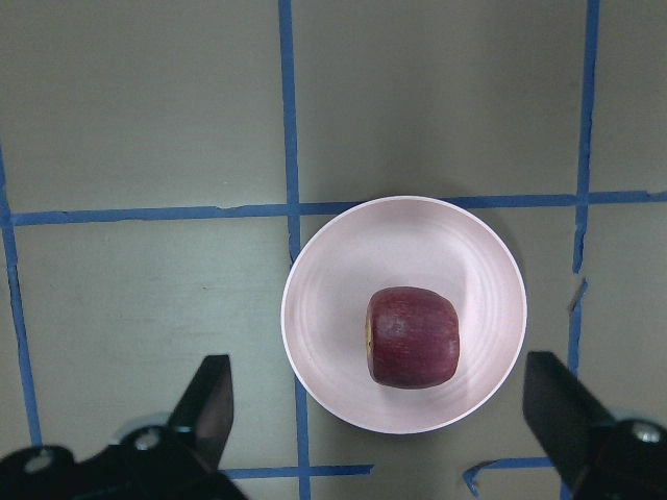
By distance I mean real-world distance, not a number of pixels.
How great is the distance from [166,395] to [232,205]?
7.12 inches

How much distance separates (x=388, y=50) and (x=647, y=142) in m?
0.226

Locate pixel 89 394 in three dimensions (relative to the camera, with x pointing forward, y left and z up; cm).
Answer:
(43.2, 22.5, -13.0)

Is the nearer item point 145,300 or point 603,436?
point 603,436

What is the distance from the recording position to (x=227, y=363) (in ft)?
0.457

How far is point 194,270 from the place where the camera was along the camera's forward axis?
41.5 cm

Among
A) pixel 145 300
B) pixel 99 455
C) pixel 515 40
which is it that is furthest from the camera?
pixel 145 300

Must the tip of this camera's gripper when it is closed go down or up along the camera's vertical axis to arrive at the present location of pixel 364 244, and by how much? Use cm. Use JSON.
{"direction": "up", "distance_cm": 4.2}

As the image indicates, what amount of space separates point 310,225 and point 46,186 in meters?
0.220

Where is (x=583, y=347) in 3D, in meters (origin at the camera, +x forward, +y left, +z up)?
(0.428, -0.212, -0.087)

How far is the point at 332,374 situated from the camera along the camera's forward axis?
0.420m

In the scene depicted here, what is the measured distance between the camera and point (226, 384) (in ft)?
0.454

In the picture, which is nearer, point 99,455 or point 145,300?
point 99,455

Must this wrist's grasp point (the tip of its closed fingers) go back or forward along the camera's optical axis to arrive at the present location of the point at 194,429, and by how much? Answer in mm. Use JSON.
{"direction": "back", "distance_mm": 49}

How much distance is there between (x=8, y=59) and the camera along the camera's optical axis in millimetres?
385

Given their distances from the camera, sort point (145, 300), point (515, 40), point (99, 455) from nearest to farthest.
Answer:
point (99, 455) < point (515, 40) < point (145, 300)

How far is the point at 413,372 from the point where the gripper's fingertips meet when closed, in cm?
19.7

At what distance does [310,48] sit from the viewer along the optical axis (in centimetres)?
38.5

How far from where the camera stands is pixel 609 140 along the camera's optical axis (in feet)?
1.307

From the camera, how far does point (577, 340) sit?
1.400ft

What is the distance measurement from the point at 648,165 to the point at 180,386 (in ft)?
1.448

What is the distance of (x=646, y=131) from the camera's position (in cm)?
39.7

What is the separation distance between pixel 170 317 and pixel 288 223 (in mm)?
131

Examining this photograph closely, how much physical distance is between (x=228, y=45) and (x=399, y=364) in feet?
0.911

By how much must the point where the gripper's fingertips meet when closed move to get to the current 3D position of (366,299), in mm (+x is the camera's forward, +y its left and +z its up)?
(257, -9, -5)

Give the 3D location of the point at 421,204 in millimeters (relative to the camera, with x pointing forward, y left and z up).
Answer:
(382, -62, 34)

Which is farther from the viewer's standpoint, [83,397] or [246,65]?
[83,397]
